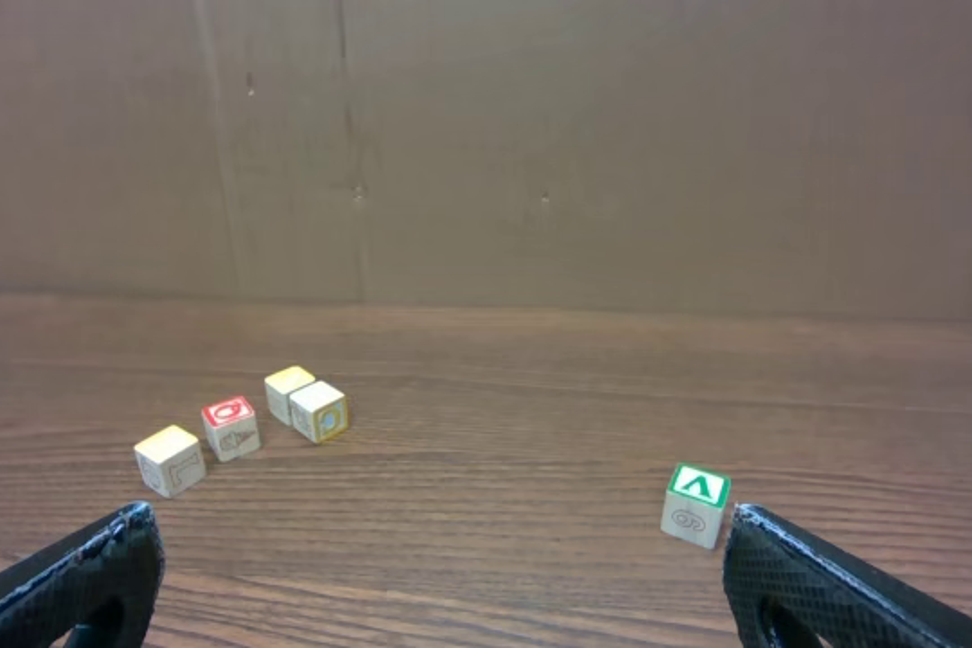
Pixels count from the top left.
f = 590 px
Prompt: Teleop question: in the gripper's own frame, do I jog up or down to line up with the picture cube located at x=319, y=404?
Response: down

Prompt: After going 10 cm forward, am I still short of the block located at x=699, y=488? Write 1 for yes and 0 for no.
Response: 1

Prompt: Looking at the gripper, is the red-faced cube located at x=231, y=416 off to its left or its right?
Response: left

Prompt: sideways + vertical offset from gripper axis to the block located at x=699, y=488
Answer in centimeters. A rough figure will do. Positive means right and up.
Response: [15, -15]

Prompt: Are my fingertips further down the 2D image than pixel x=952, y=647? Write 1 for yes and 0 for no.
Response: 0

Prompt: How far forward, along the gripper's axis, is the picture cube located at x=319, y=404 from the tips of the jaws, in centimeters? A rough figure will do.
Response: 28

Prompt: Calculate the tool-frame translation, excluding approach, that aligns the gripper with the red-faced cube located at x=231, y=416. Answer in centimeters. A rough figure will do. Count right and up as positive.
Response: [-15, -16]

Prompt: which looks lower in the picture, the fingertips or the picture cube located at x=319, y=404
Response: the fingertips

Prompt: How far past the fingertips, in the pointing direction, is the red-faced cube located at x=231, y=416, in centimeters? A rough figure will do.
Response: 27

